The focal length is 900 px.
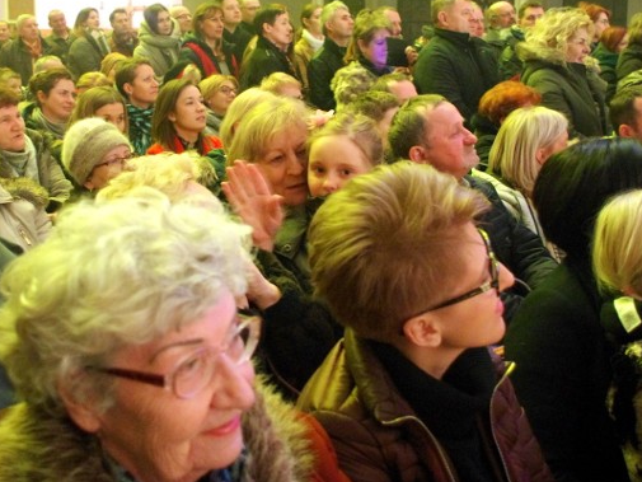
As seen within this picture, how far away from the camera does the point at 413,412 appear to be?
6.44 feet

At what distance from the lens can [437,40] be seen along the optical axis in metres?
6.10

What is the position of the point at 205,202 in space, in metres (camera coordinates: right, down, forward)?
(-0.26, -0.09, 2.02)

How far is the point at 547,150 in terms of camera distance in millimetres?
3939

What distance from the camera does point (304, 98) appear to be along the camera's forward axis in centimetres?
770

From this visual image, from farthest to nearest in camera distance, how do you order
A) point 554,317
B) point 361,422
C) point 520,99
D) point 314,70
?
point 314,70
point 520,99
point 554,317
point 361,422

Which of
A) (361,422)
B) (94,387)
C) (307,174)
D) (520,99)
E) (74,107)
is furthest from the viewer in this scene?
(74,107)

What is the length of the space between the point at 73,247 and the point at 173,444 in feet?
1.15

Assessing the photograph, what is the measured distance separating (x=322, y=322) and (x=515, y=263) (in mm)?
1316

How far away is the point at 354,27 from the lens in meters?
6.81

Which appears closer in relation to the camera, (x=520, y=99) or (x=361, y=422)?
(x=361, y=422)

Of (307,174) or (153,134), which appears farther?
(153,134)

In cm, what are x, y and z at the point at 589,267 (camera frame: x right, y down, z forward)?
(72, 7, 248)

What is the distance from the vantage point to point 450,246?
198cm

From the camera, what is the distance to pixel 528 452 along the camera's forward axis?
2128 mm

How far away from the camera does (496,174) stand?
4.09m

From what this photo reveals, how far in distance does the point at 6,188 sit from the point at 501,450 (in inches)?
95.2

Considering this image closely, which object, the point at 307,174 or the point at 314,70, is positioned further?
the point at 314,70

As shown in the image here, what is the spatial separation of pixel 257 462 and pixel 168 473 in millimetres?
175

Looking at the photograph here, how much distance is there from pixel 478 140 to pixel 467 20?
5.19 ft

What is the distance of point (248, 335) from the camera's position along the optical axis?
1.65 m

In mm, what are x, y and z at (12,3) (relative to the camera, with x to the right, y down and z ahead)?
(-7016, -5397, 19822)

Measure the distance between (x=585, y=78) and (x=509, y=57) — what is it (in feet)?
3.20
